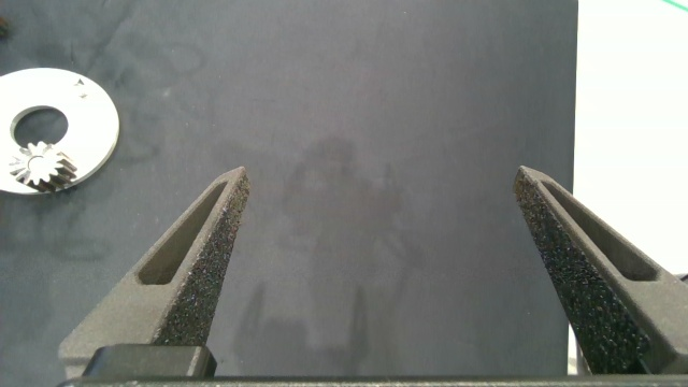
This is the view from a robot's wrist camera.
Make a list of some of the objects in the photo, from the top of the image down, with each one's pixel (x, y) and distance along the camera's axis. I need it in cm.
silver metal ring: [90, 138], 35.6 cm
small metal gear: [43, 168], 32.4 cm

